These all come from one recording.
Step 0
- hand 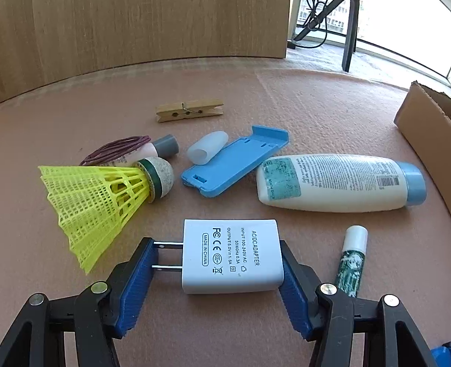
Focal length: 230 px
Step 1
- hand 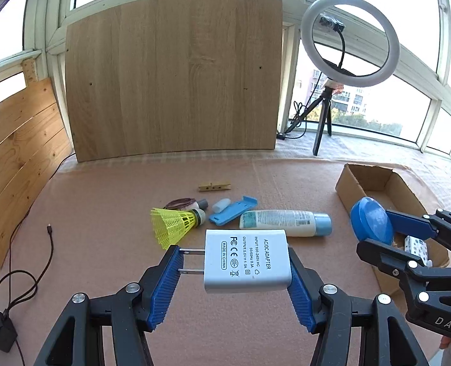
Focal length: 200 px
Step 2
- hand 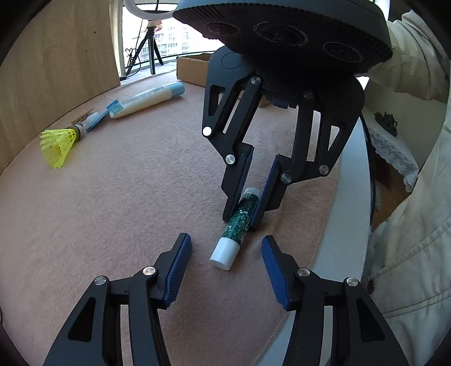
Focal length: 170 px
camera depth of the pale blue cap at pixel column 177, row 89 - 268 mm
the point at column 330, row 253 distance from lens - 129 mm
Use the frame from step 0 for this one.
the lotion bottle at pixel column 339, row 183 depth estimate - 131 mm
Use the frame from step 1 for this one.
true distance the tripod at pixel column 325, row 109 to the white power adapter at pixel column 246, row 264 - 515 mm
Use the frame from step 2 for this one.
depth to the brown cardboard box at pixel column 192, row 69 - 315 mm
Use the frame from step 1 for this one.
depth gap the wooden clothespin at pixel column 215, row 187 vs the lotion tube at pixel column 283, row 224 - 85 mm
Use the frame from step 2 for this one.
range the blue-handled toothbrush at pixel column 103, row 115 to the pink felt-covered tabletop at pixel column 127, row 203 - 192 mm
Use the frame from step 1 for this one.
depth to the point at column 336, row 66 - 395 mm
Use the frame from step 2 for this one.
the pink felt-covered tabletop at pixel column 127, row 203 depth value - 139 mm
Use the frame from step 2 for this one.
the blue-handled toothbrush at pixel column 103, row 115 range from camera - 213 mm
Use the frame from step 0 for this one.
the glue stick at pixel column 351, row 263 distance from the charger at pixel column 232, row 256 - 70 mm
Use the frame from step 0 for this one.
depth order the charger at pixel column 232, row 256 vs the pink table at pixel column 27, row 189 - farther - the pink table
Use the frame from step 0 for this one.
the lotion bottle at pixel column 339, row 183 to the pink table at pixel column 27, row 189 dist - 235 mm
